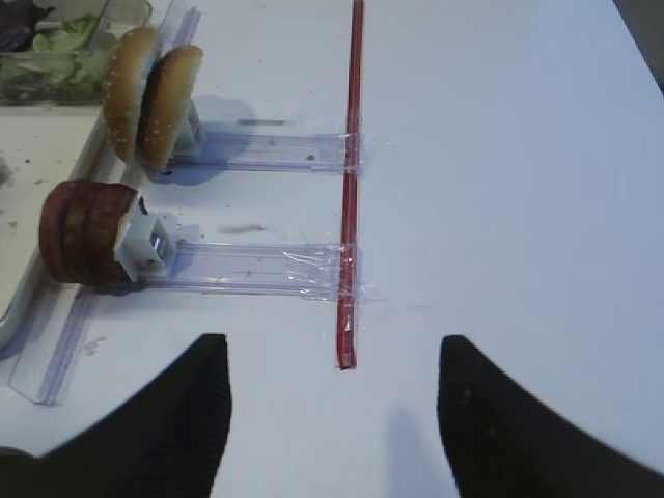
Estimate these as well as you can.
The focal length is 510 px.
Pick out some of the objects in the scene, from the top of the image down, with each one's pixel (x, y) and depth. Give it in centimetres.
clear plastic channel: [178, 24]; 50.9 cm
brown bun: [133, 57]; 31.5 cm
clear plastic container: [66, 58]; 43.3 cm
green lettuce: [76, 75]; 42.9 cm
brown bun: [167, 99]; 32.7 cm
clear plastic channel: [324, 153]; 40.5 cm
white tray: [44, 155]; 39.8 cm
brown bun: [114, 200]; 30.2 cm
brown bun: [55, 209]; 29.0 cm
clear plastic channel: [60, 316]; 32.0 cm
red stick: [347, 325]; 31.6 cm

